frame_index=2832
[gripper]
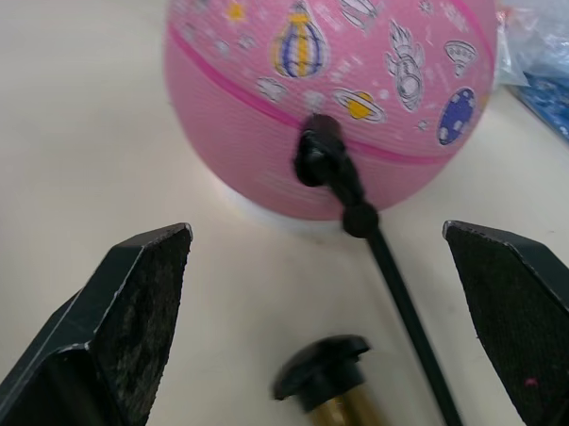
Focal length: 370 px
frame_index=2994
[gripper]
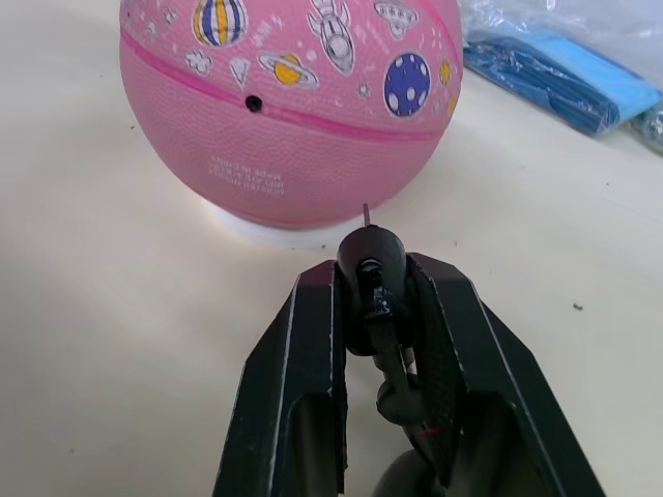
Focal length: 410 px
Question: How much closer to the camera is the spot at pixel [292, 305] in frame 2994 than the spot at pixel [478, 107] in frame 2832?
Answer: 0.094 m.

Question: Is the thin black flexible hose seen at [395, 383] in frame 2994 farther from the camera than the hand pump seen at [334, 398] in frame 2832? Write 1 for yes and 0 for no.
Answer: 0

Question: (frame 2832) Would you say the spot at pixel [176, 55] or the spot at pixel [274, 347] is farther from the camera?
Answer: The spot at pixel [274, 347].

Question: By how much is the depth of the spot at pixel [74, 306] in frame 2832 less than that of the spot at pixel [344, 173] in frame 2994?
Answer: 0.110 m.

